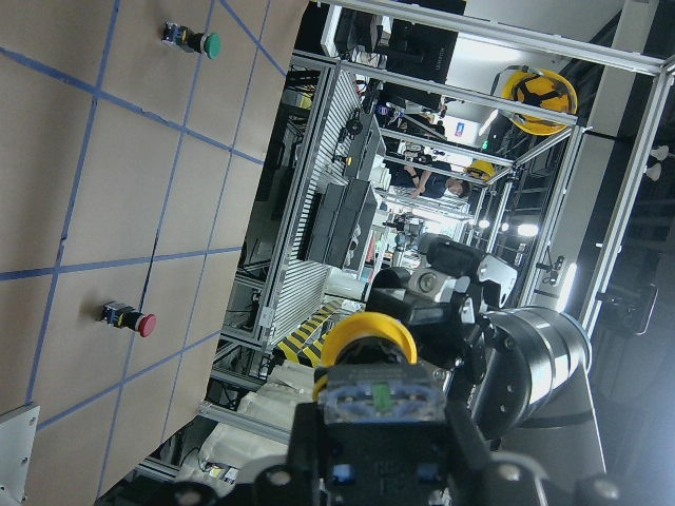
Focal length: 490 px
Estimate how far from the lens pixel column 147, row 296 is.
~912 mm

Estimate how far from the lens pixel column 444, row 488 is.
~109 mm

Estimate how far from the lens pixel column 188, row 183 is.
~946 mm

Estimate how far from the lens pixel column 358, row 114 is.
~2457 mm

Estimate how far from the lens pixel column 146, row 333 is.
~805 mm

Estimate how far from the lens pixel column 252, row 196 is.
~1315 mm

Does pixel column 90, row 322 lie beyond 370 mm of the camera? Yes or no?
yes

